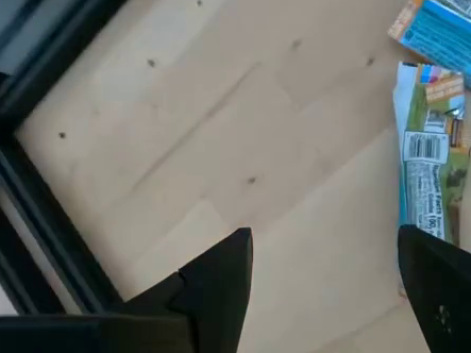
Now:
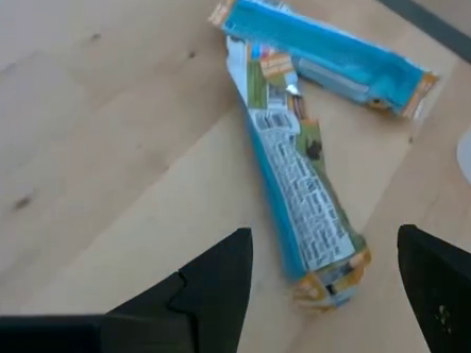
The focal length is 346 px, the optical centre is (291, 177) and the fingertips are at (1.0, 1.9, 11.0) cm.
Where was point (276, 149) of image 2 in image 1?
[416, 180]
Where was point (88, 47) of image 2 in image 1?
[292, 53]
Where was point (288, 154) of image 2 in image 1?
[424, 189]
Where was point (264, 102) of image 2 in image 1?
[421, 126]
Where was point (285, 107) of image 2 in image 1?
[442, 131]
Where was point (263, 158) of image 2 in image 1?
[402, 185]
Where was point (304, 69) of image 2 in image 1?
out of view
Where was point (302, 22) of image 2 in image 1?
out of view
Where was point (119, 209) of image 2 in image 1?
[299, 197]
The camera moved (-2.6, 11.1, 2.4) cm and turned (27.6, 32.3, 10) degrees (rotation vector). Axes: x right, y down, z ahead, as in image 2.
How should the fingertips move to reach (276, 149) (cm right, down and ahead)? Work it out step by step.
In image 1: (416, 180)
Lens distortion: small
Corrected for the turn = (416, 180) rotated by (-27.6, -32.3, -10) degrees = (229, 355)
Shift in y = 355 − 149 = 206 px
Pixels from centre = 355 − 177 = 178 px
Depth = (focal length × move down − pixels from centre × move ahead) / shift = (346 × 11.1 − 178 × 2.4) / 206 = (3840.6 − 427.2) / 206 = 3413.4 / 206 = 16.6 cm
Right of the camera = (x − centre x) × depth / focal length = (276 − 291) × 16.6 / 346 = -0.7 cm
Down from the camera = (y − centre y) × depth / focal length = (149 − 177) × 16.6 / 346 = -1.3 cm
From the fingertips = (right, down, depth) − fingertips = (-0.7, -1.3, 16.6) − (1.0, 1.9, 11.0) = (-1.7, -3.2, 5.6) cm
Between the fingers? no
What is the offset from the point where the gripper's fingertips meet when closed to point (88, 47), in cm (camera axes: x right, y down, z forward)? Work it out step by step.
In image 1: (292, 53)
Lens distortion: small
Corrected for the turn = (292, 53) rotated by (-27.6, -32.3, -10) degrees = (66, 244)
Shift in y = 244 − 47 = 197 px
Pixels from centre = 244 − 177 = 67 px
Depth = (focal length × move down − pixels from centre × move ahead) / shift = (346 × 11.1 − 67 × 2.4) / 197 = (3840.6 − 160.8) / 197 = 3679.8 / 197 = 18.7 cm
Right of the camera = (x − centre x) × depth / focal length = (88 − 291) × 18.7 / 346 = -11.0 cm
Down from the camera = (y − centre y) × depth / focal length = (47 − 177) × 18.7 / 346 = -7.0 cm
From the fingertips = (right, down, depth) − fingertips = (-11.0, -7.0, 18.7) − (1.0, 1.9, 11.0) = (-12.0, -8.9, 7.7) cm
Between the fingers? no
